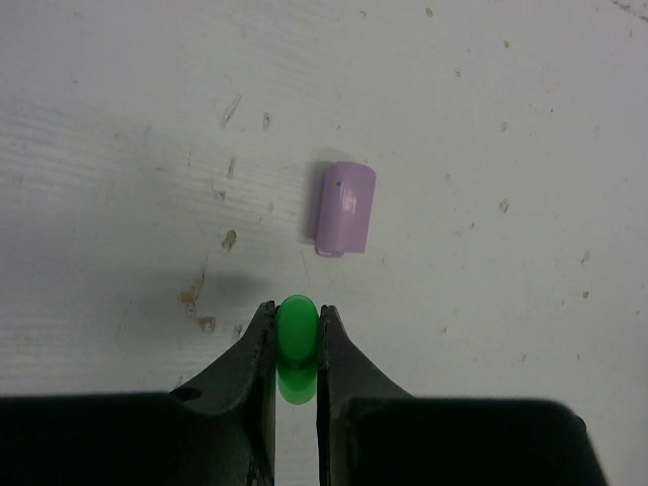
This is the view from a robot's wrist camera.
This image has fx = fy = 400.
**I want the one farther from the camera, the point at (x=267, y=183) or the point at (x=39, y=246).**
the point at (x=267, y=183)

**How far is the point at (x=267, y=183) from the point at (x=126, y=259)?**
Looks like 66 millimeters.

**Of the two, the point at (x=156, y=356) and the point at (x=551, y=219), which is closest to the camera?**
The point at (x=156, y=356) is in front.

**What's the distance to the point at (x=30, y=393) from the camera position?**
It's 149 millimeters away.

**Please report the distance between the lens and the point at (x=173, y=128).**
It's roughly 157 millimeters from the lens.

**If I'm looking through this camera, how far away is the point at (x=126, y=259)?**
156 millimeters or so.

